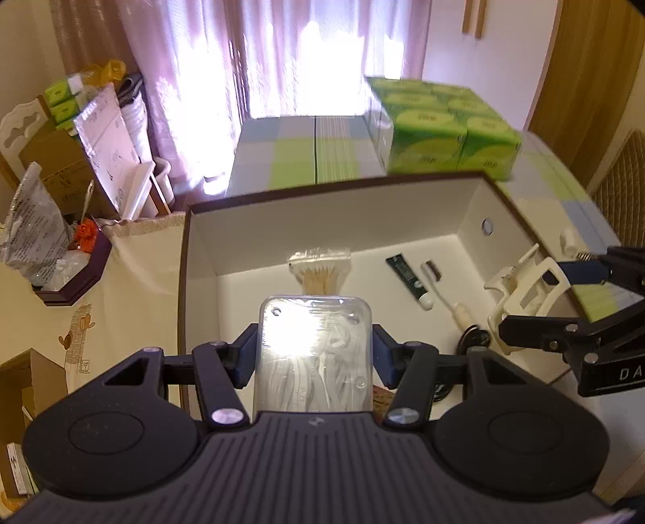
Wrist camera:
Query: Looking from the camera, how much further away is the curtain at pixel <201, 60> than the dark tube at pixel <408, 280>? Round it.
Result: The camera's distance to the curtain at pixel <201, 60> is greater than its distance to the dark tube at pixel <408, 280> by 64cm.
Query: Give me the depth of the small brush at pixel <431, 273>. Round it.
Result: The z-distance from the camera to the small brush at pixel <431, 273> is 36cm.
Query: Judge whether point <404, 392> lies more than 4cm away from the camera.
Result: yes
